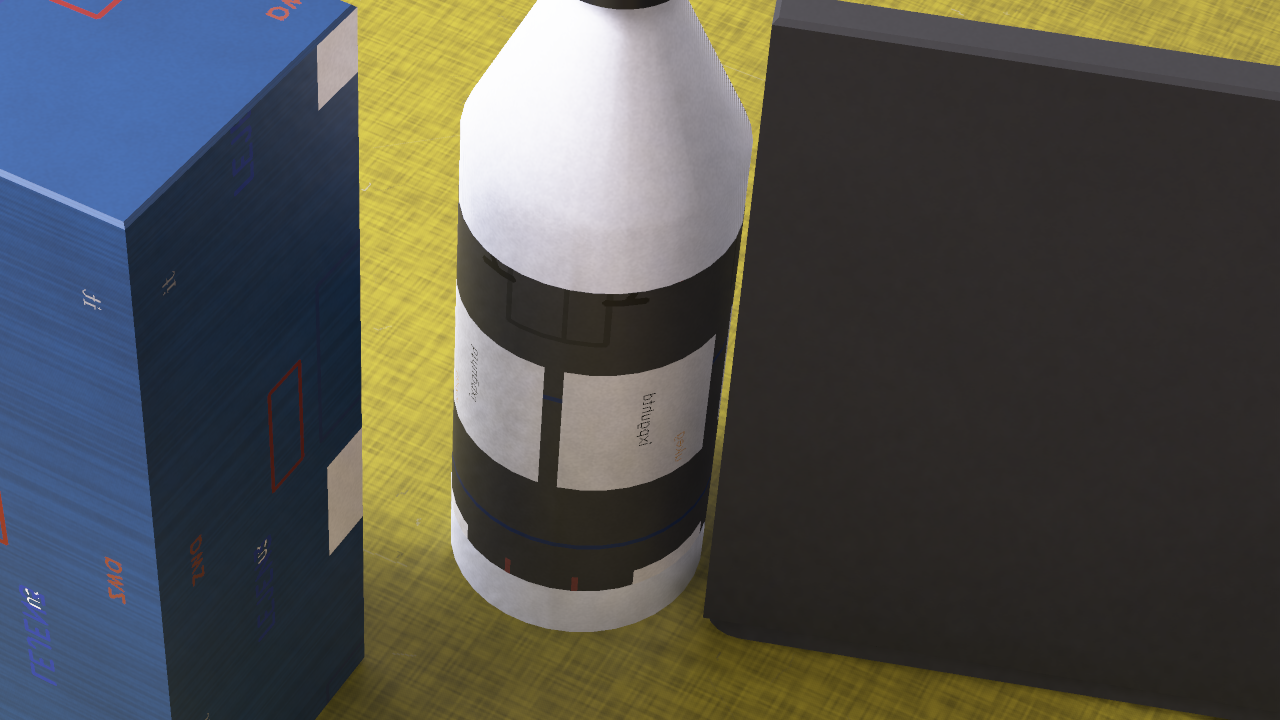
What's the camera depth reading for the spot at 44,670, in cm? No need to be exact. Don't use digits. fifty-four centimetres
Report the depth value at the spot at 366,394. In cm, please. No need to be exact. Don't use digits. sixty-eight centimetres
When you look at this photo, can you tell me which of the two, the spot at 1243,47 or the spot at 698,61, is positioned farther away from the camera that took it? the spot at 1243,47
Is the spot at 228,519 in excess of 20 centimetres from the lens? yes
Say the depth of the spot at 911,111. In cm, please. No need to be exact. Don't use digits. forty-seven centimetres
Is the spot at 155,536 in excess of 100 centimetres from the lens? no
